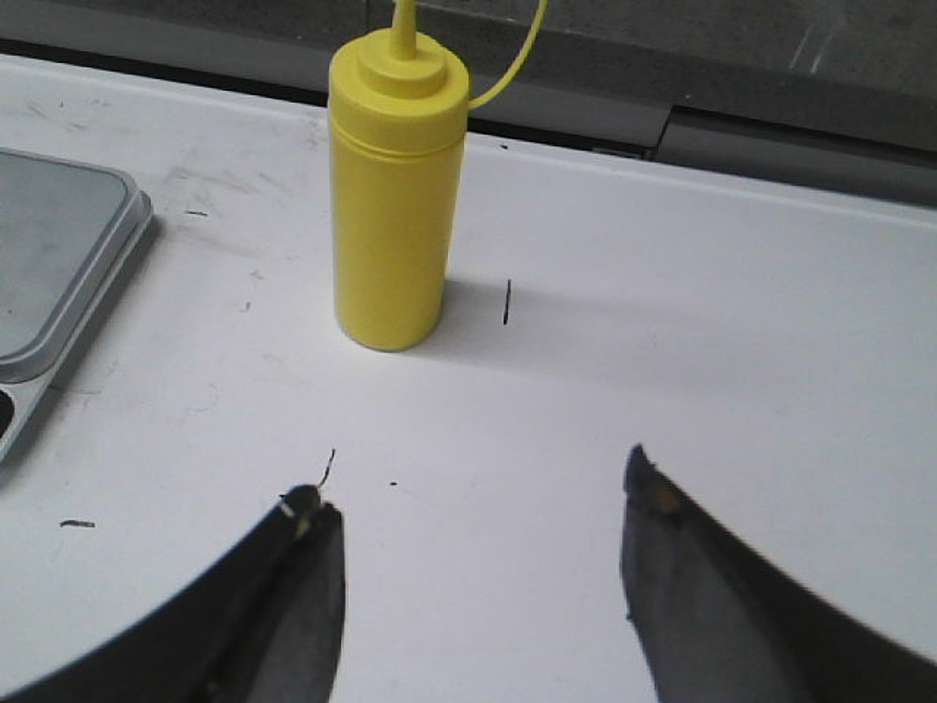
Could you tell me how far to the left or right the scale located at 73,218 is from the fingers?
221 mm left
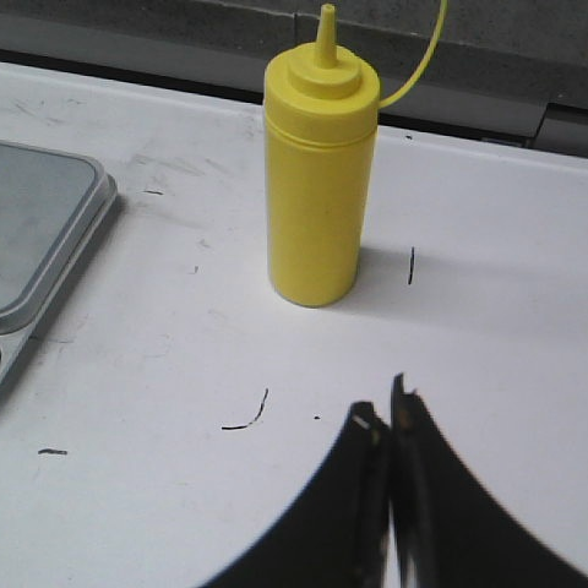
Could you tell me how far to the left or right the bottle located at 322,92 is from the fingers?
31 mm left
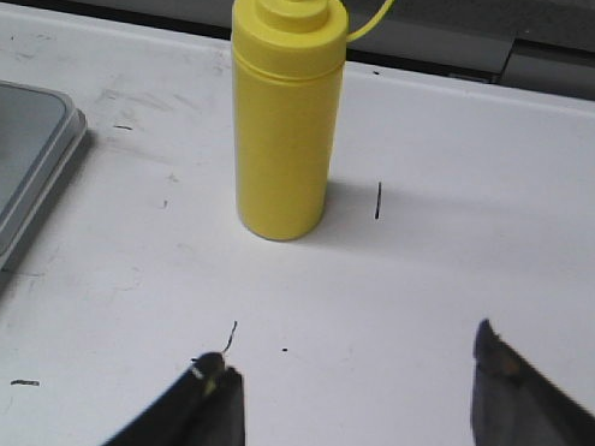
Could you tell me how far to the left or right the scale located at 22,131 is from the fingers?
220 mm left
